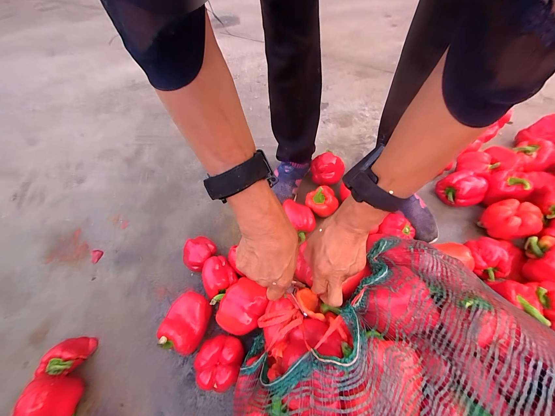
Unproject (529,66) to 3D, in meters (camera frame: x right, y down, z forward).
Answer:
(0.157, -0.089, 0.146)

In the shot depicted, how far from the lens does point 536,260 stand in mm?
467

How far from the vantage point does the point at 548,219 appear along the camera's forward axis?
493 millimetres

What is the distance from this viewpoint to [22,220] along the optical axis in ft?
2.17

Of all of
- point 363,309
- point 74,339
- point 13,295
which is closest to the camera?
point 363,309

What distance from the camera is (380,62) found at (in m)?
1.13

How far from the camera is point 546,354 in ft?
0.83

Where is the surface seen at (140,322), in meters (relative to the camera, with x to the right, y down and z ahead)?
(-0.285, 0.239, 0.487)

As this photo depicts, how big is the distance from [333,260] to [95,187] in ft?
2.49

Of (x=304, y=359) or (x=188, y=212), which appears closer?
(x=304, y=359)

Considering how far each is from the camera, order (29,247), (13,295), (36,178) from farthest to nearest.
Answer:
(36,178) → (29,247) → (13,295)

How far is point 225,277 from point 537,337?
1.485 ft

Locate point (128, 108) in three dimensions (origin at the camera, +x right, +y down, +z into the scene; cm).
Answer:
(-60.7, -40.8, 95.6)

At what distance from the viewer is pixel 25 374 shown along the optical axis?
0.45 meters

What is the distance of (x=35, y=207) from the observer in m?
0.69

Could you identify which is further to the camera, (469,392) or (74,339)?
(74,339)

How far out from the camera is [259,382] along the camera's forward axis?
330mm

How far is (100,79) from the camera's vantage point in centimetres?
108.0

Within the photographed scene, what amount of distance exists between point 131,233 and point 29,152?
60.5 centimetres

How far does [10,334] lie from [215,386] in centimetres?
46.5

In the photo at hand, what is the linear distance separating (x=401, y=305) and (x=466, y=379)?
90 mm

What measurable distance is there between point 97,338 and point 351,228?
54.9 centimetres
